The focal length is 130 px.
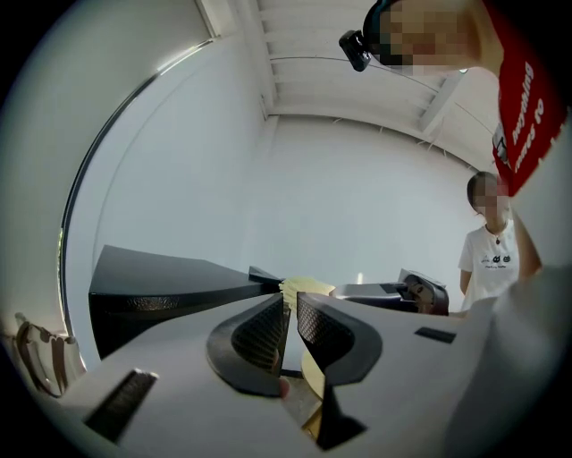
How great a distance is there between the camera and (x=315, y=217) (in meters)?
1.097

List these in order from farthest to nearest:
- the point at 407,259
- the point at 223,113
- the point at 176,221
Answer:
the point at 407,259 > the point at 223,113 > the point at 176,221

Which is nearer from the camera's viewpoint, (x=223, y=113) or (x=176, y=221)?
(x=176, y=221)

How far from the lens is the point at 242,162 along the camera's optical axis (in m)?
1.084

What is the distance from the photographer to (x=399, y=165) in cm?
112.0

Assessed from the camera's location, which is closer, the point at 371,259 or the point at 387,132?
the point at 371,259

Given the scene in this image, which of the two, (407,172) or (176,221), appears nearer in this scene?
(176,221)

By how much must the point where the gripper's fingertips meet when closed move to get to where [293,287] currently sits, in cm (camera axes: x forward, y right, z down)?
(3.3, -0.2, 1.3)

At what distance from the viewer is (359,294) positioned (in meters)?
0.122

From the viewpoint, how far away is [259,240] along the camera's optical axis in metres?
1.090

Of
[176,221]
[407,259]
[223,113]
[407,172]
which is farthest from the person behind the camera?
[407,172]

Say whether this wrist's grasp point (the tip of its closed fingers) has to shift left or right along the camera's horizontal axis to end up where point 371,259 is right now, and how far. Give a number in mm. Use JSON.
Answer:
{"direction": "right", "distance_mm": 666}

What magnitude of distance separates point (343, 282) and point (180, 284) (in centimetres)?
105.4

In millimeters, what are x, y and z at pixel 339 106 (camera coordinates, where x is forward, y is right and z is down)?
(1127, 555, -1328)

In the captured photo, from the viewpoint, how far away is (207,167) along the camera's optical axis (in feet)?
2.300

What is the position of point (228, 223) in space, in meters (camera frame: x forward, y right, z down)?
(1.021, -0.477, -0.040)

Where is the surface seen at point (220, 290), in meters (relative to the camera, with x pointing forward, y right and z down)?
(0.204, -0.116, 0.106)

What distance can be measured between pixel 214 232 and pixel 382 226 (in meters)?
1.321

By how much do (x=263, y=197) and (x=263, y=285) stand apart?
3.150 ft

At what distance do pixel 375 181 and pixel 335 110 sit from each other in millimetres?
891

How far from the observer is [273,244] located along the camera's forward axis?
1.075 meters

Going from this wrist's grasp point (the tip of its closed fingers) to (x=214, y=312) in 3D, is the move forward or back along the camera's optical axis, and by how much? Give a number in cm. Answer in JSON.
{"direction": "back", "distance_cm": 3.8}

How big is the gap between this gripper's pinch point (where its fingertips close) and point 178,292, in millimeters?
167

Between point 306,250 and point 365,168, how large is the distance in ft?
3.211

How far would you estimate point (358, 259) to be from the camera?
3.263 ft

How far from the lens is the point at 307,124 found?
133.0 cm

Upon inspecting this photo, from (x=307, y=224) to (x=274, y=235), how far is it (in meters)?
0.283
